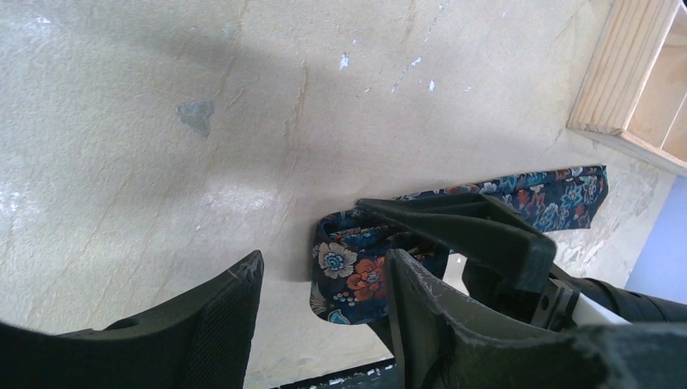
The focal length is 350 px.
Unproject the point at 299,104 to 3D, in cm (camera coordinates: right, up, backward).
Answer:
(-2.7, 5.1, -19.0)

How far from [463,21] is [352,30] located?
0.294ft

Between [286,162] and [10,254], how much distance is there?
0.412 feet

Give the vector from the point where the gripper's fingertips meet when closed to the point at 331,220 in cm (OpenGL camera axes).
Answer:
(-0.3, 1.1, -6.7)

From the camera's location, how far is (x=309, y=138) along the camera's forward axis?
20.0 cm

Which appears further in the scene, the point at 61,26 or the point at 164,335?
the point at 61,26

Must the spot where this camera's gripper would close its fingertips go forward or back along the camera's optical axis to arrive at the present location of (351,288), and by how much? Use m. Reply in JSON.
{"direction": "forward", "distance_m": 0.046}

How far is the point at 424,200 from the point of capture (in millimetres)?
224

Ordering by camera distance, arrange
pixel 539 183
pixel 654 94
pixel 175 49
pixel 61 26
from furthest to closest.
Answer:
pixel 654 94
pixel 539 183
pixel 175 49
pixel 61 26

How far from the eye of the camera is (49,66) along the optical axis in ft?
0.431

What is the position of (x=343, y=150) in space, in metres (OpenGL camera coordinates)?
(-0.003, 0.029, -0.215)

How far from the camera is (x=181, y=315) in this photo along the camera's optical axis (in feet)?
0.261

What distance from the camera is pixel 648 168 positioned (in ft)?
1.667

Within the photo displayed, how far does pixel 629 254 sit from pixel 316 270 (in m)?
0.647

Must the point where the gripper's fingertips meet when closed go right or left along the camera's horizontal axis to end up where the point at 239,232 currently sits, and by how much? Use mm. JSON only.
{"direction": "left", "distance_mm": 54}

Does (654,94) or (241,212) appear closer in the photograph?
(241,212)

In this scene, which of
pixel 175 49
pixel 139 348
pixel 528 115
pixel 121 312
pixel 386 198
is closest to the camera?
pixel 139 348

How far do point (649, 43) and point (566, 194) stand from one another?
148 millimetres

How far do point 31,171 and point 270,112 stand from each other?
0.103 meters

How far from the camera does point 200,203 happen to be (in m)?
0.178

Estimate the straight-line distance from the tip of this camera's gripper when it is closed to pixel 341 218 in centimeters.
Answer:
7.2

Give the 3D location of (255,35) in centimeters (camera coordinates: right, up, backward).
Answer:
(-4.5, 7.8, -16.6)

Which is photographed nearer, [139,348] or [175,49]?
[139,348]

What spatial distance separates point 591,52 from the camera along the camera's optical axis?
32.7 centimetres

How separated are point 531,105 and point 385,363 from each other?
0.861ft

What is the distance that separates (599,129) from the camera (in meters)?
0.320

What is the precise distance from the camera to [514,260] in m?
0.144
